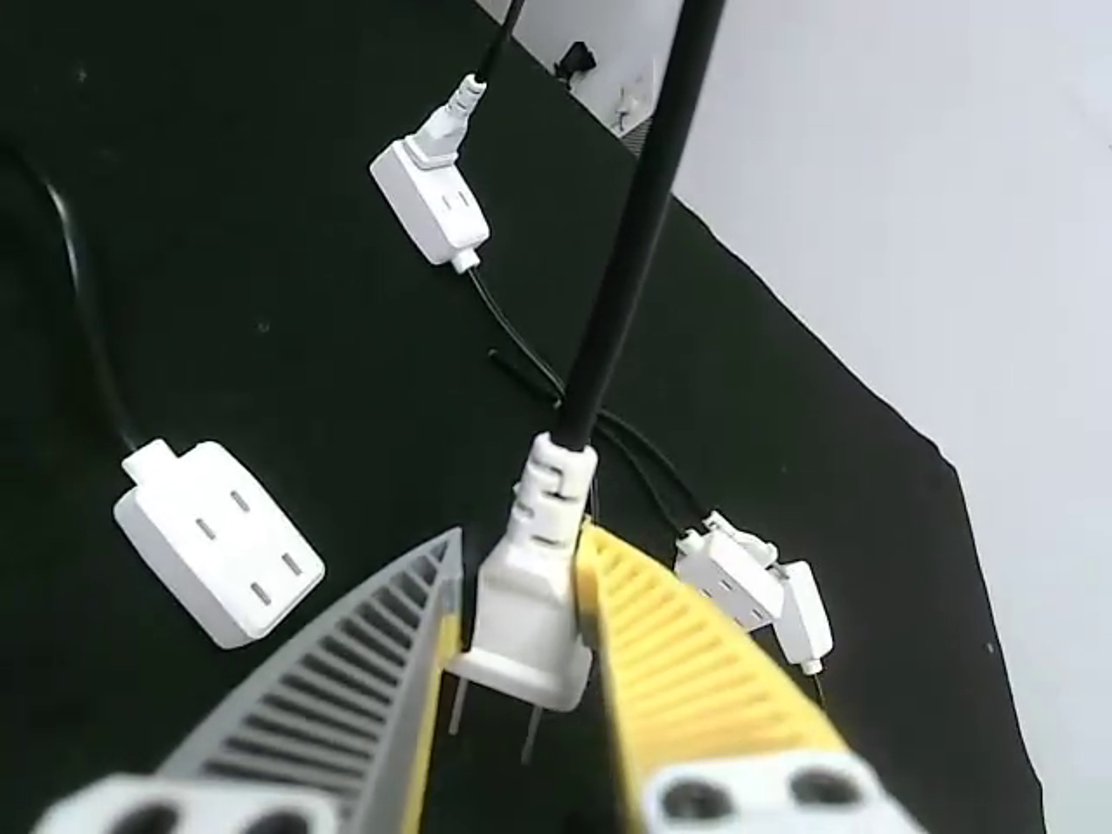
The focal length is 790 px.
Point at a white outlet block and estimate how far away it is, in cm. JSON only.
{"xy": [216, 544], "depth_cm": 20.8}
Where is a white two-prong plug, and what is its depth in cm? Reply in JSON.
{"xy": [522, 617], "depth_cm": 11.9}
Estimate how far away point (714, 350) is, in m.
0.505
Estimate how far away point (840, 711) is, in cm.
44.0
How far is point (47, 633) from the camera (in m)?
0.190
